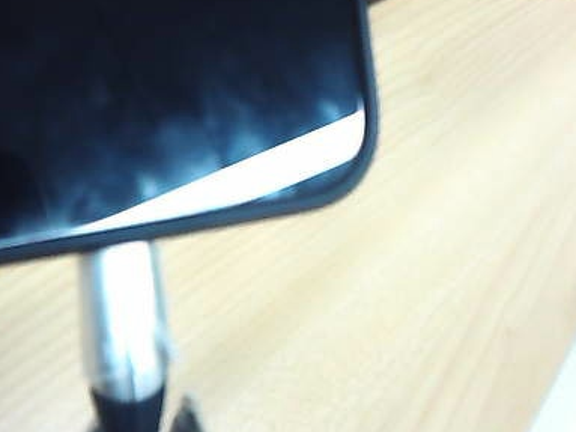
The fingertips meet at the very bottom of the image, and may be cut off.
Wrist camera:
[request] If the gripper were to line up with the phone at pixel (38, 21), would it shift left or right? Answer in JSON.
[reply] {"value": "left"}
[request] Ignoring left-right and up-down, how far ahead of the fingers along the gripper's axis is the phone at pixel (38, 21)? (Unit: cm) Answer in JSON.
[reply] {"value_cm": 1.0}
